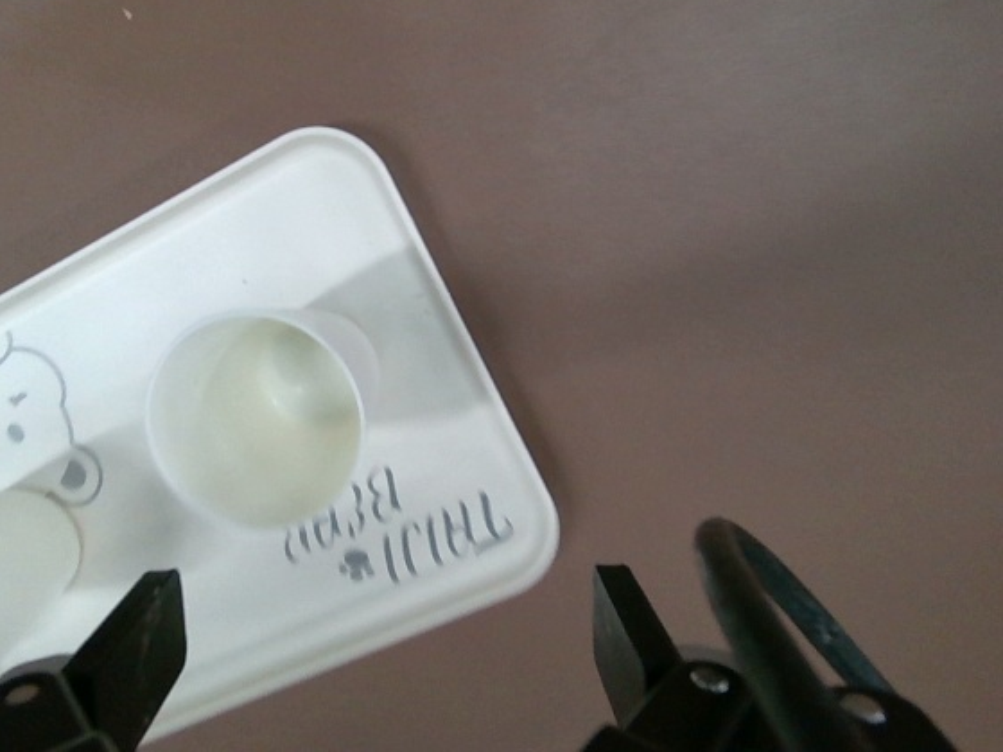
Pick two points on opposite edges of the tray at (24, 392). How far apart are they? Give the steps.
Physical size ≈ 22.7 cm
Opposite edges: (78, 253), (292, 681)
Apparent size = √((292 − 78)² + (681 − 253)²) = 479 px
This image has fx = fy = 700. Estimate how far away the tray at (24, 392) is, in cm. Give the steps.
Depth = focal length × physical size ÷ apparent size = 700 × 22.7 ÷ 479 = 33.2 cm
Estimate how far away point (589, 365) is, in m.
0.303
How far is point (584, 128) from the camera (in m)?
0.289
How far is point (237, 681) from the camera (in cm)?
33.9
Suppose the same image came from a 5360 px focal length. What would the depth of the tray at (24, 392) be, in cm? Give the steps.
Depth = focal length × physical size ÷ apparent size = 5360 × 22.7 ÷ 479 = 254.0 cm
